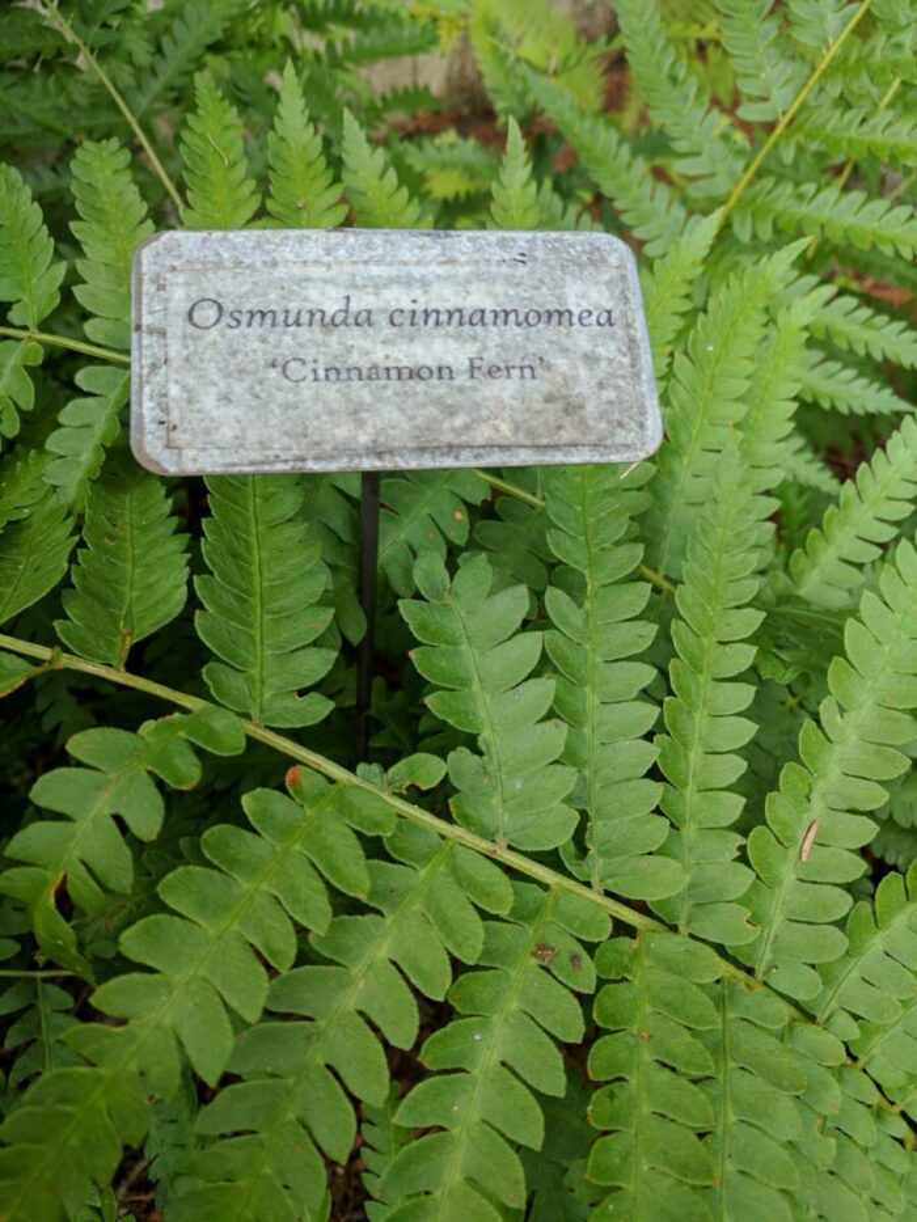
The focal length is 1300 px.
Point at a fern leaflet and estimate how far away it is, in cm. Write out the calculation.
Pixel: (491, 705)
Opposite edges: (434, 555), (536, 846)
Size in pixels = sqrt((536 - 434)^2 + (846 - 555)^2) = 308 px
Actual size: about 6.0 cm
Distance from the camera = focal length * actual size / size in pixels = 1300 * 6.0 / 308 = 25.3 cm
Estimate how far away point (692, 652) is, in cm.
26.3
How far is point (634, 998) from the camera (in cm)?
24.5
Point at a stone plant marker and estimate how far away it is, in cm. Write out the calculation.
Pixel: (387, 351)
Opposite edges: (135, 351), (646, 351)
Size in pixels = 646 - 135 = 511 px
Actual size: about 9.8 cm
Distance from the camera = focal length * actual size / size in pixels = 1300 * 9.8 / 511 = 24.9 cm
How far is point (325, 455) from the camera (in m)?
0.243
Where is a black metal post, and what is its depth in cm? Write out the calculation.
Pixel: (367, 603)
Opposite edges: (362, 760), (372, 472)
Size in pixels = sqrt((372 - 362)^2 + (760 - 472)^2) = 288 px
Actual size: about 6.1 cm
Distance from the camera = focal length * actual size / size in pixels = 1300 * 6.1 / 288 = 27.5 cm
